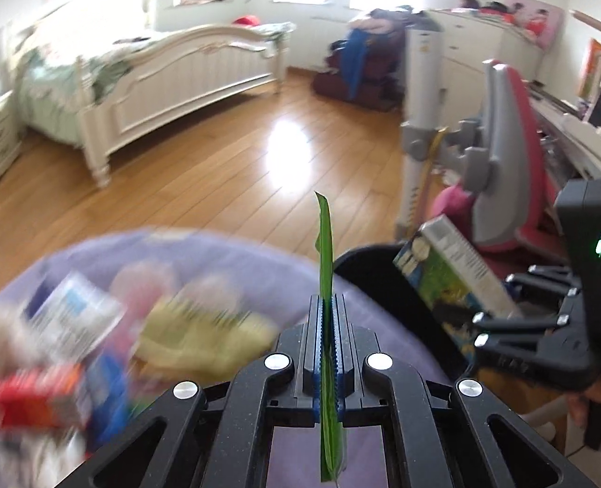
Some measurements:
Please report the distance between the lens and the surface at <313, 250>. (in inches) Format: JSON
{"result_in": 40.7}
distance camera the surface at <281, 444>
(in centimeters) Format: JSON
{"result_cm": 16.8}
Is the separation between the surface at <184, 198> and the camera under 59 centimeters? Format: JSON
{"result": false}
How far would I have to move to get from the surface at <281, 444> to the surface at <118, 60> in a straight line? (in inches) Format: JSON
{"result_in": 61.0}
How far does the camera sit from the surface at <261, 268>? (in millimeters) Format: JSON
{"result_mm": 270}
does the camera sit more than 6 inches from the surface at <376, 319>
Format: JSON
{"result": true}
